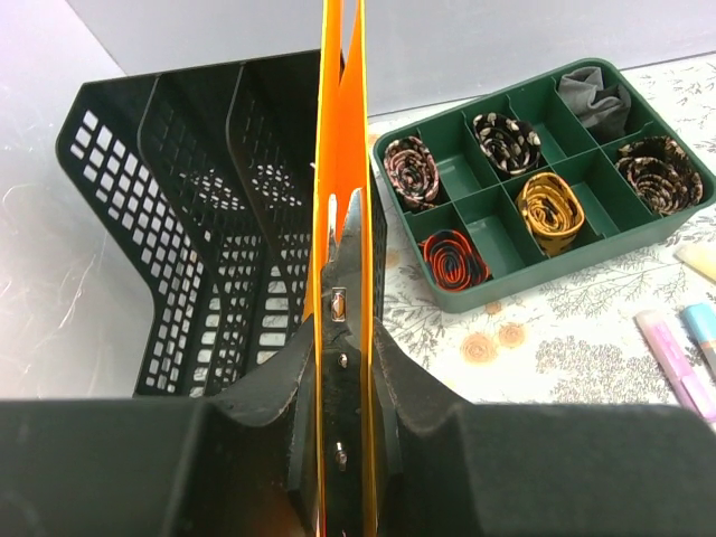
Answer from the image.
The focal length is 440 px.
Operator: So how far away from us is the spot at (263, 107) in this picture?
Robot: 41 cm.
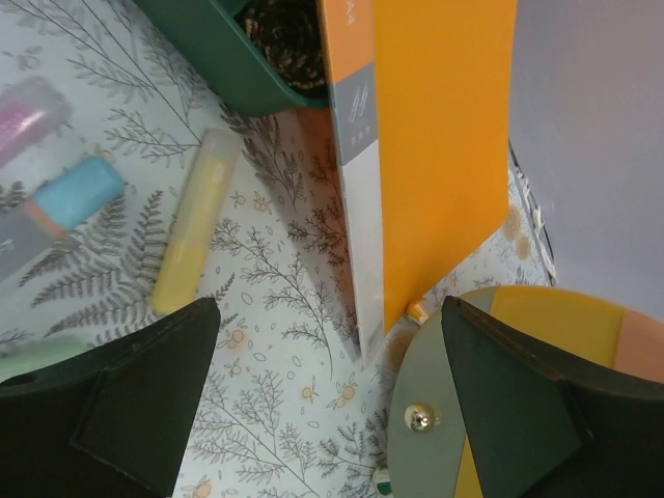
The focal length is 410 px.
Operator: So how far away from us is the spot at (415, 118) in this picture?
Robot: 26 cm.
